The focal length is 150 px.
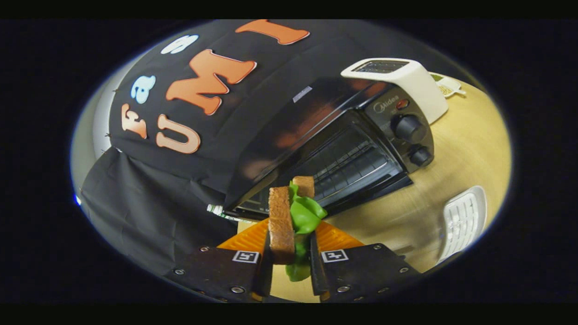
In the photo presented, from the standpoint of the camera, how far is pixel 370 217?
215 millimetres

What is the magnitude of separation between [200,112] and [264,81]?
1.087 ft

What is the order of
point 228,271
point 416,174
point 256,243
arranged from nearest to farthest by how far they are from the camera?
1. point 228,271
2. point 256,243
3. point 416,174

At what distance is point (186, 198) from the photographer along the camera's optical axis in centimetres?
88.6

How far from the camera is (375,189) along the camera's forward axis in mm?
213

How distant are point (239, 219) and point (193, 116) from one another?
23.20 inches

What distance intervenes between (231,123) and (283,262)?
66.4 cm

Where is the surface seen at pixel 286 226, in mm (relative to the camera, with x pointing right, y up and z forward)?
(-2, -51, 98)

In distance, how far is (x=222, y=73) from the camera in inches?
17.65

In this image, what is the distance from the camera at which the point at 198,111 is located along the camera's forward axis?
1.845ft

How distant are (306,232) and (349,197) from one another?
0.171 m

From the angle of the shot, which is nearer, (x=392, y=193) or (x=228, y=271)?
(x=228, y=271)

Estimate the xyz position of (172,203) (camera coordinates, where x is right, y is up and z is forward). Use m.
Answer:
(-0.832, -0.325, 0.803)

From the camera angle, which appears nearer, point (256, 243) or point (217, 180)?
point (256, 243)

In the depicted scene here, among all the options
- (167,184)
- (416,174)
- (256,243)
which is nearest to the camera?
(256,243)

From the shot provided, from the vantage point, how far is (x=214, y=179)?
93.8 centimetres

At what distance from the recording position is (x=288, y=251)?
0.286 ft

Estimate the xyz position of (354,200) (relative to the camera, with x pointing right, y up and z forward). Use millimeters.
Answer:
(112, -73, 236)

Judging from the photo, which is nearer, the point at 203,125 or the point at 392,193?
the point at 392,193

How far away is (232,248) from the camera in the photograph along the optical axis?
7.8cm

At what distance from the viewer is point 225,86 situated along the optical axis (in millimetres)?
490

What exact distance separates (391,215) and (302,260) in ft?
0.589
